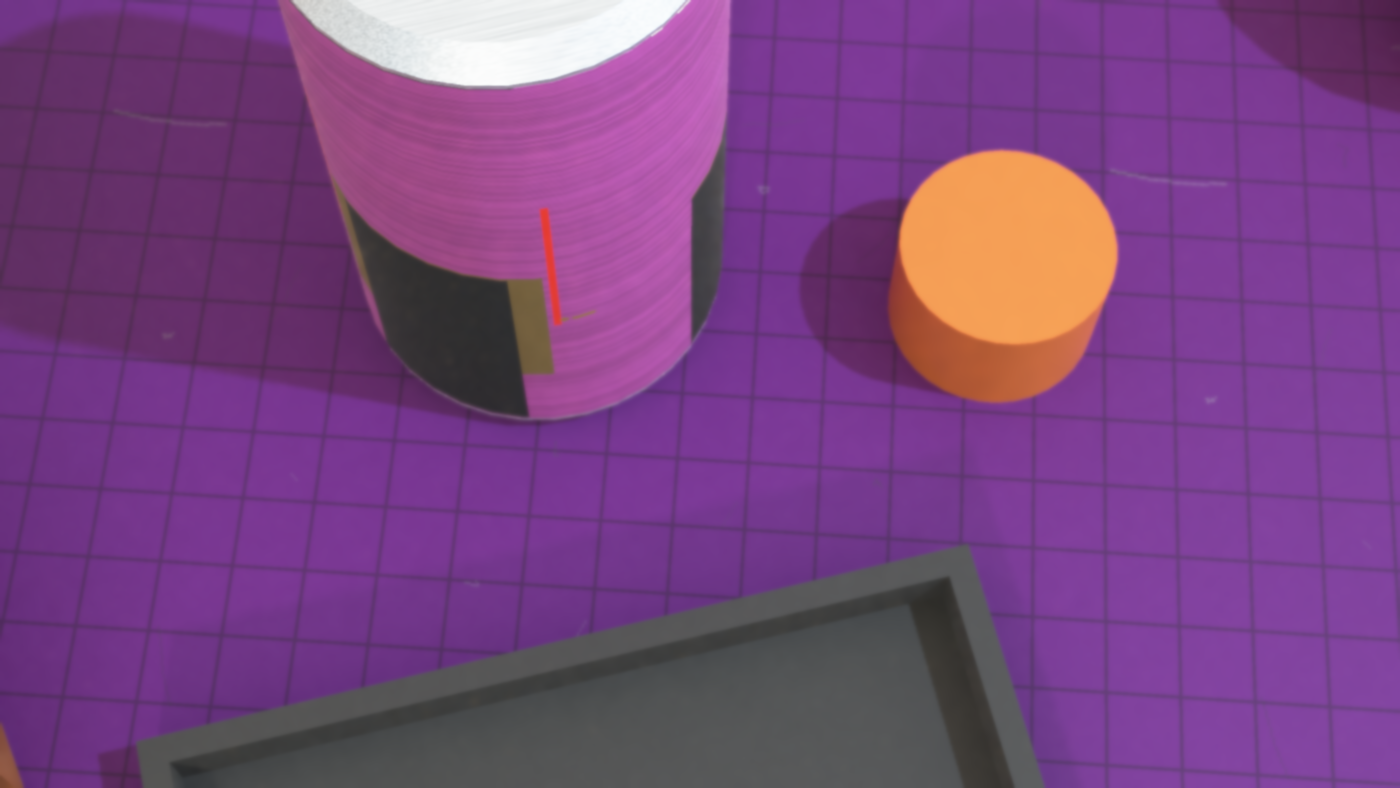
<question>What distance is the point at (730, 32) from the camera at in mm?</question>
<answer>440</answer>
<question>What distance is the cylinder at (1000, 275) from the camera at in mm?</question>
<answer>391</answer>
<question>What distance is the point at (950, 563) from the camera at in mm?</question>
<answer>382</answer>
